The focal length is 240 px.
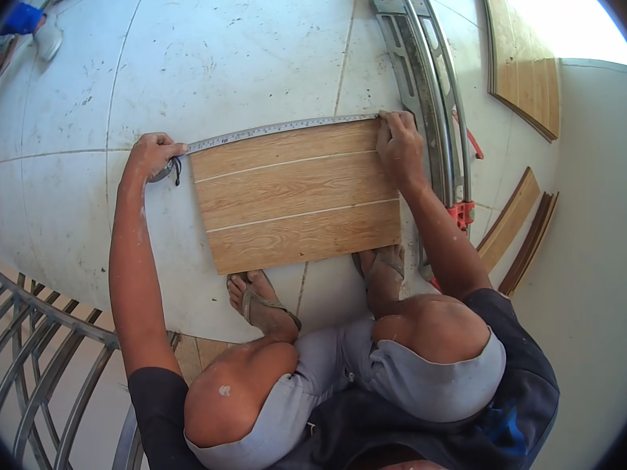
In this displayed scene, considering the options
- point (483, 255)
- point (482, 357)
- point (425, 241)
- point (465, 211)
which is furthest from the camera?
point (483, 255)

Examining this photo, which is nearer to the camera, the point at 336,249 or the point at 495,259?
the point at 336,249

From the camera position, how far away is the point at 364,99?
42.0 cm

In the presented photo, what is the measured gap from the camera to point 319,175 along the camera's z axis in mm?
451

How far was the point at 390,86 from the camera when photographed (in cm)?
40.8

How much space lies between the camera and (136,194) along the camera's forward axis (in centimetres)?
29.4

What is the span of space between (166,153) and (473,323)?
48.8 cm

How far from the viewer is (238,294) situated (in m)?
0.516

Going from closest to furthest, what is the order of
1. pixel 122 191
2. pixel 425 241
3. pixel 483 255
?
pixel 122 191 < pixel 425 241 < pixel 483 255

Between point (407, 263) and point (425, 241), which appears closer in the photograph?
point (425, 241)

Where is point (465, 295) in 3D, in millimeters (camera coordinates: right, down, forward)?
(239, 95, 315)

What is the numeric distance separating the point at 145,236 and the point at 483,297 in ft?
1.693

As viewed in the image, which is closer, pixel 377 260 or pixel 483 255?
pixel 377 260

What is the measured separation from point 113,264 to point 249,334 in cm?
44.5

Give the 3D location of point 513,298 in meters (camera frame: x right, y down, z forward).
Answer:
(0.777, 0.246, 0.671)

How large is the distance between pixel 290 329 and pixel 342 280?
167 mm

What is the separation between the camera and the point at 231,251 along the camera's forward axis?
0.474 m

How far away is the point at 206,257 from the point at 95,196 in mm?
350

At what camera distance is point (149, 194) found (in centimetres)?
43.9

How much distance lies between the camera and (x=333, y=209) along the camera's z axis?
1.557ft

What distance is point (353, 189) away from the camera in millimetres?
467

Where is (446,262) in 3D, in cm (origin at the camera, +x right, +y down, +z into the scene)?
(22.2, 4.6, 35.7)

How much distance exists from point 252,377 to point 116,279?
23.6cm
